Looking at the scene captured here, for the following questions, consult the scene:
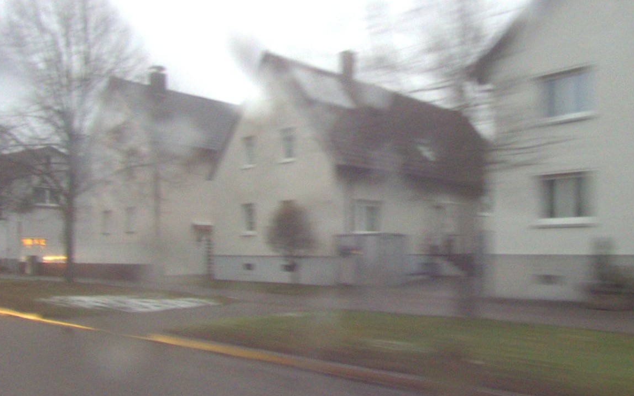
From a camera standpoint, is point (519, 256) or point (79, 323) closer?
point (79, 323)

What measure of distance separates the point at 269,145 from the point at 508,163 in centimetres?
1540

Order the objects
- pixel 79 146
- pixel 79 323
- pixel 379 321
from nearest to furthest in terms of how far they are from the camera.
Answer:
pixel 379 321, pixel 79 323, pixel 79 146

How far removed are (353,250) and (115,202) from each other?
57.5 ft

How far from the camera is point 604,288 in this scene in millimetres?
11903

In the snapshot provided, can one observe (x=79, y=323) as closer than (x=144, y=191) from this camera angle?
Yes

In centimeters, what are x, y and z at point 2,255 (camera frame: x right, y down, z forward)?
(-2179, 398, 4002)

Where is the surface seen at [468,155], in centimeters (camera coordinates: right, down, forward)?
(247, -67, 889)

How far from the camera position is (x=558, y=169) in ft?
46.8

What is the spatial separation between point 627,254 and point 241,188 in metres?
15.9

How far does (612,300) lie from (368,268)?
881 cm

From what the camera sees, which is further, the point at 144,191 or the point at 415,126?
the point at 144,191

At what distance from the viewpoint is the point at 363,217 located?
2199 centimetres

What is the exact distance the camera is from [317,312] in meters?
11.8

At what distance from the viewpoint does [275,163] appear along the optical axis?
22885 millimetres

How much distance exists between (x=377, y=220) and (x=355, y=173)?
240 centimetres

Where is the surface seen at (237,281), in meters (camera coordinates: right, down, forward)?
(-3.34, 3.44, 23.53)

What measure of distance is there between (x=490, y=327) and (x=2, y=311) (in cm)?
1287

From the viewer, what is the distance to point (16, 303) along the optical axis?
1524cm

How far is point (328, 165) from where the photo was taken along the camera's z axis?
2081 cm

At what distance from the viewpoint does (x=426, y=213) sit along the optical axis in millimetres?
24090

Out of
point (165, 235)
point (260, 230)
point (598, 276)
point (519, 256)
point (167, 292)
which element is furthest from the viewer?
point (165, 235)

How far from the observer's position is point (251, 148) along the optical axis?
24.7 m
